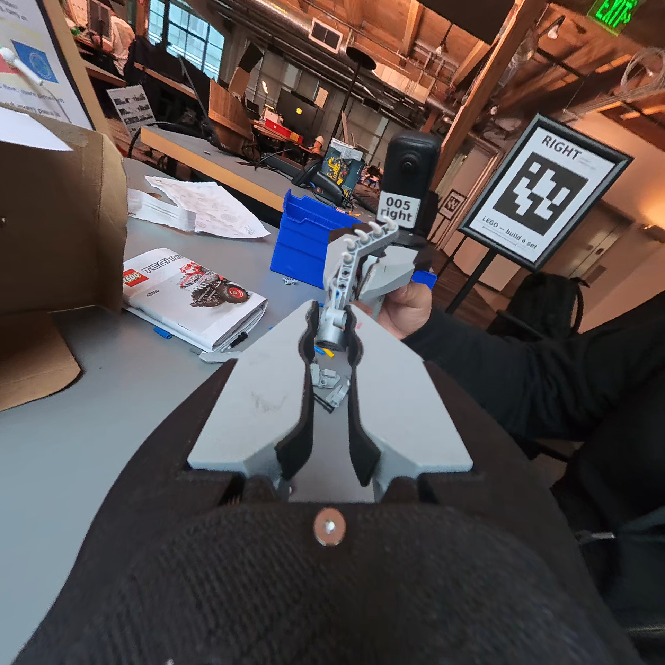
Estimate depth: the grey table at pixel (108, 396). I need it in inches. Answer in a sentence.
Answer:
Measured from the camera, the grey table at pixel (108, 396) is 7.5 inches away.
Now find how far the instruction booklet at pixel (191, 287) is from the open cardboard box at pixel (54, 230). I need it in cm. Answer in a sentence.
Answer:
Measured in 3D, the distance from the open cardboard box at pixel (54, 230) to the instruction booklet at pixel (191, 287) is 10.7 centimeters.
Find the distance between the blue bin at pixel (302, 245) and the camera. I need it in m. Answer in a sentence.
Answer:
Measured from the camera, the blue bin at pixel (302, 245) is 0.440 meters away.
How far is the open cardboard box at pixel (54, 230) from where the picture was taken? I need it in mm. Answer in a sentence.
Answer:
From the lens, the open cardboard box at pixel (54, 230) is about 194 millimeters away.
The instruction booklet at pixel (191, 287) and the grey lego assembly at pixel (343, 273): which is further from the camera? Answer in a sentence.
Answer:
Between the instruction booklet at pixel (191, 287) and the grey lego assembly at pixel (343, 273), the object deeper in the scene is the instruction booklet.
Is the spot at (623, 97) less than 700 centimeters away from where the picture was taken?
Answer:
yep
